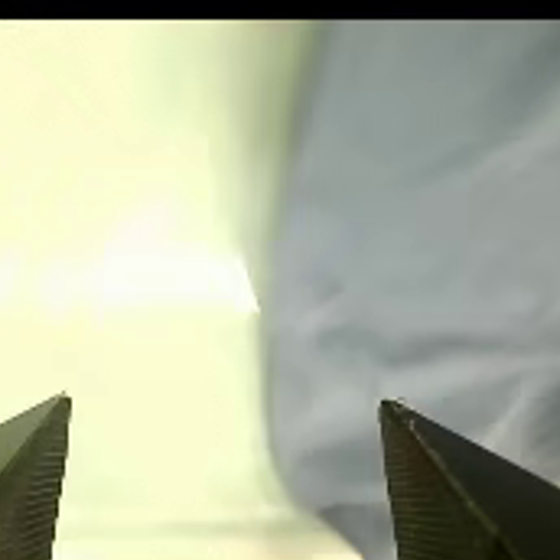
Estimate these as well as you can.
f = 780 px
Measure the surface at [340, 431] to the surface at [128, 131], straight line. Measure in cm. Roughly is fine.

About 18 cm

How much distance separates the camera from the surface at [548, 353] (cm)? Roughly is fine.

About 35 cm

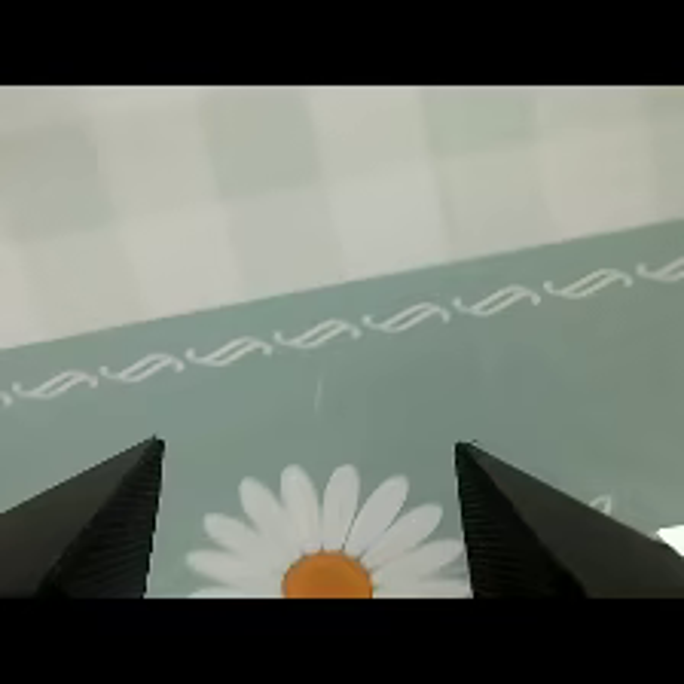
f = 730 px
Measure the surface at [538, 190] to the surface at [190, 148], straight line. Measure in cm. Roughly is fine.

About 13 cm

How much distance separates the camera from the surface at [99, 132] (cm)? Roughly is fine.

About 26 cm

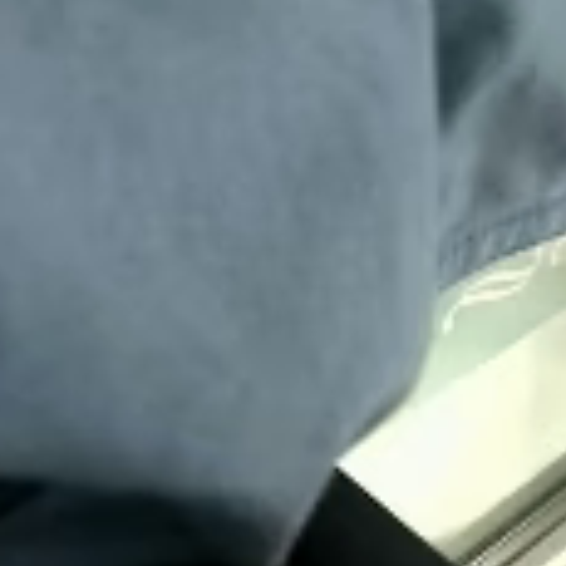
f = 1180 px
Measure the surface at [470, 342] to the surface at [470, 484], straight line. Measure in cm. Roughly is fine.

About 4 cm

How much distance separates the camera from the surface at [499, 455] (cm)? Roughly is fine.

About 31 cm

